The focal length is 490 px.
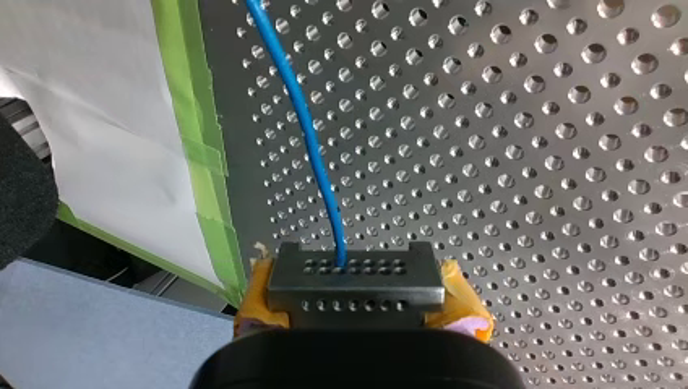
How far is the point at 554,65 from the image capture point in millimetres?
220

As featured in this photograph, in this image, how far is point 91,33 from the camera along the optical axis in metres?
0.376

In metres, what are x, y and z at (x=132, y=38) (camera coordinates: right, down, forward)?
(-0.153, -0.122, 0.350)

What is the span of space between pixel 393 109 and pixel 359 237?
12.1cm

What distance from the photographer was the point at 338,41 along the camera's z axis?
266 millimetres

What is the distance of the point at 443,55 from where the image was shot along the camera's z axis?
9.54 inches

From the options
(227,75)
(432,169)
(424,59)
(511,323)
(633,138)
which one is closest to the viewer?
(633,138)

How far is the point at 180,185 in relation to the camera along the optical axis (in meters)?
0.445

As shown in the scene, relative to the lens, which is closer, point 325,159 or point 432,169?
point 432,169

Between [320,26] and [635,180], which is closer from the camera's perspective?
[635,180]

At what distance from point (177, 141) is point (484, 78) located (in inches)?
10.39

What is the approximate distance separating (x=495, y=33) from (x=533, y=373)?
26.4 centimetres

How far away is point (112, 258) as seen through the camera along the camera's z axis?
1.022m

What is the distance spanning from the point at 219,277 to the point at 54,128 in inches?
9.68

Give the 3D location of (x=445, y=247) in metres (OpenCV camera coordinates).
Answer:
(0.067, 0.026, 0.330)

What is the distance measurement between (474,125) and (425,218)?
8.1 cm

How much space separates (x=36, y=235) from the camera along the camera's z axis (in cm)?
60.7

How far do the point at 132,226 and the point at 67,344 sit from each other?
26.5 cm

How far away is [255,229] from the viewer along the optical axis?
43.1cm

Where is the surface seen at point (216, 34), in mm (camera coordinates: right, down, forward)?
(-81, -108, 305)

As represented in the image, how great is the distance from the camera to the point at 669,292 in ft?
0.885

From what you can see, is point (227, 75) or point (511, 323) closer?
point (227, 75)

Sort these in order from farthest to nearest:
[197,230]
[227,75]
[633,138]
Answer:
[197,230] > [227,75] > [633,138]
